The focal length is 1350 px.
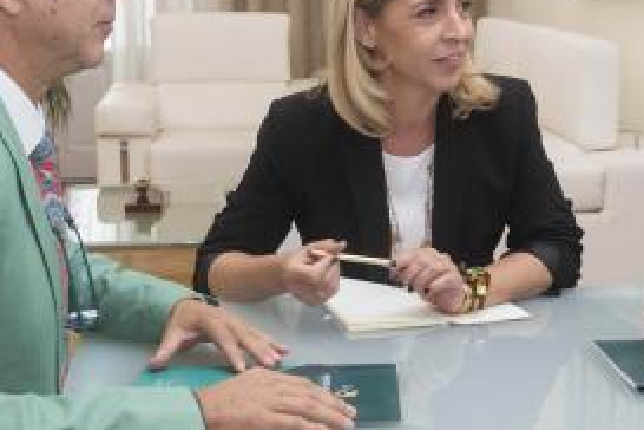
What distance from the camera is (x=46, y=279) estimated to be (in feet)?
4.86

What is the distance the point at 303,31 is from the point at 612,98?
3.47 metres

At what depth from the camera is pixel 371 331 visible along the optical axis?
1.81 metres

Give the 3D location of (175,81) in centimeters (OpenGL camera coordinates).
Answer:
(-72, 66, -676)

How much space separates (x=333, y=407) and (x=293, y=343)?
447 millimetres

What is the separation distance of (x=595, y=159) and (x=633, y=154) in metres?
0.20

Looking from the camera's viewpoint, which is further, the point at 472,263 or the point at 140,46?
the point at 140,46

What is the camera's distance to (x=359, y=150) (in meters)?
2.27

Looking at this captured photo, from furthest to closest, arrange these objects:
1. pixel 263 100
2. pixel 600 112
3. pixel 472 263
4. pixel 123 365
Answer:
pixel 263 100, pixel 600 112, pixel 472 263, pixel 123 365

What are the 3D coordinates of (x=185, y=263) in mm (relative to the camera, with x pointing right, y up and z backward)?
(-552, -196, -5596)

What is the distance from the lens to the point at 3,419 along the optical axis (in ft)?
4.04

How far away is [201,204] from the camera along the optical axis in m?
4.58

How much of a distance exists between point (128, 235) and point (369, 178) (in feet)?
5.98

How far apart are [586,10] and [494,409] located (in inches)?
177

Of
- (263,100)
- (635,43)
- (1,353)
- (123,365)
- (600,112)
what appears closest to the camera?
(1,353)

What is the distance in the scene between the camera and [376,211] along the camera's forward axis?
2275 mm

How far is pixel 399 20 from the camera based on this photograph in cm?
227

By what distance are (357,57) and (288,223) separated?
1.02 ft

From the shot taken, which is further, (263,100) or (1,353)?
(263,100)

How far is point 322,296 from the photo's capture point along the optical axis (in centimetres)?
189

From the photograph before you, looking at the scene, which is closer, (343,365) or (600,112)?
(343,365)

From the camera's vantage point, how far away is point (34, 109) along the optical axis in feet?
5.30

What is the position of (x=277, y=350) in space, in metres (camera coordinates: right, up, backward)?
(-0.05, -0.17, -1.68)
